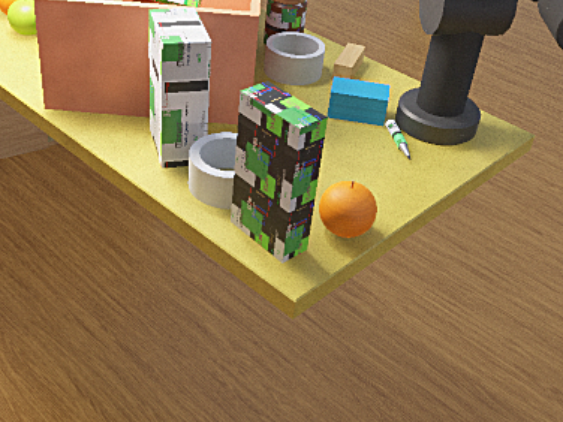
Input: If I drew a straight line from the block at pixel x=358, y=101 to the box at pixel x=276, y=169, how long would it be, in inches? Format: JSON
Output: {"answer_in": 13.6}
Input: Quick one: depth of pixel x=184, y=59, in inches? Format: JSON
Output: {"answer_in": 35.4}
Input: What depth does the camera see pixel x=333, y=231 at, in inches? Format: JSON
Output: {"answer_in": 35.2}
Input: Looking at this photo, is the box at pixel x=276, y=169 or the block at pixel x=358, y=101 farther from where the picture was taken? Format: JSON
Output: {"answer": "block"}
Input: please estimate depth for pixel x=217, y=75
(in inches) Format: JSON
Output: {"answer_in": 41.2}
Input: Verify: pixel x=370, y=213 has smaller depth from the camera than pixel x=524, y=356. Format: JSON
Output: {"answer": true}
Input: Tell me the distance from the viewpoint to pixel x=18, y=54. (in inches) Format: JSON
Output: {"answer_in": 47.3}
